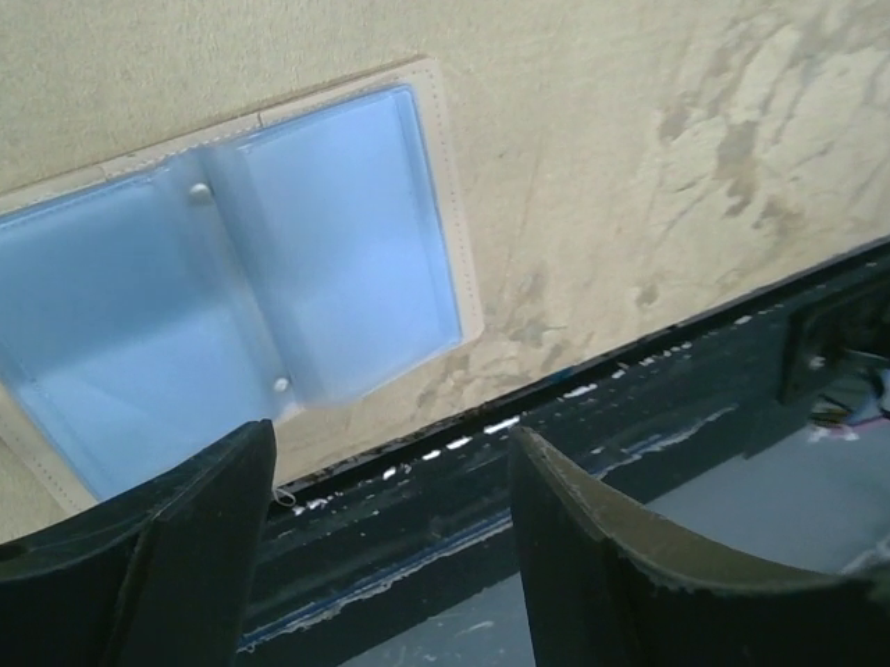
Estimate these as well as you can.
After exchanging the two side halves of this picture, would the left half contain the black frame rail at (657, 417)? yes
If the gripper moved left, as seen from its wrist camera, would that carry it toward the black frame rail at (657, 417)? no
